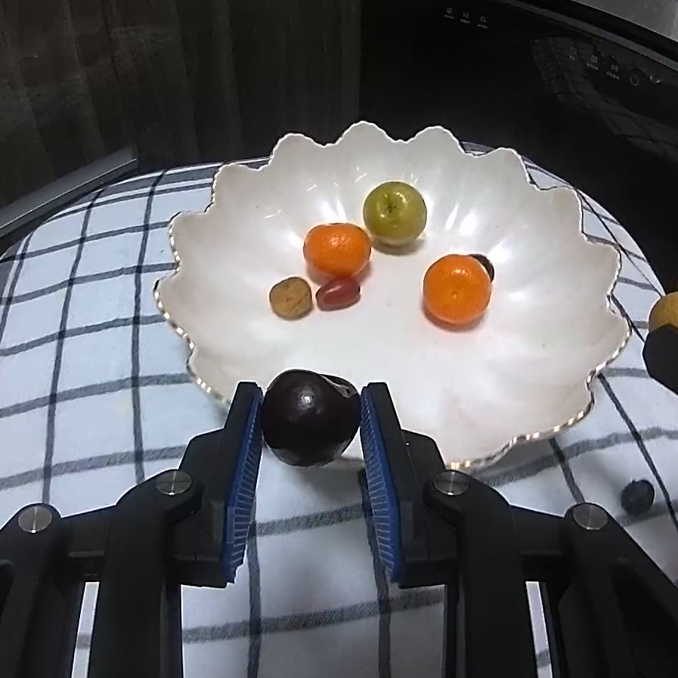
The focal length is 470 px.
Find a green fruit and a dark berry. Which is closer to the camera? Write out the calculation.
Green fruit: at (394, 212), depth: about 32.8 cm
Dark berry: at (638, 496), depth: about 19.4 cm
Comparison: 19.4 < 32.8
Closer to the camera: dark berry
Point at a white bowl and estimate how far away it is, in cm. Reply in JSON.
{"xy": [527, 369], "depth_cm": 26.4}
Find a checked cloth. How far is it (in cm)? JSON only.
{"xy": [74, 339], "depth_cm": 30.4}
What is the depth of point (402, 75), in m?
0.68
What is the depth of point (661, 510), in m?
0.19
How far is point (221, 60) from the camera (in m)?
0.62
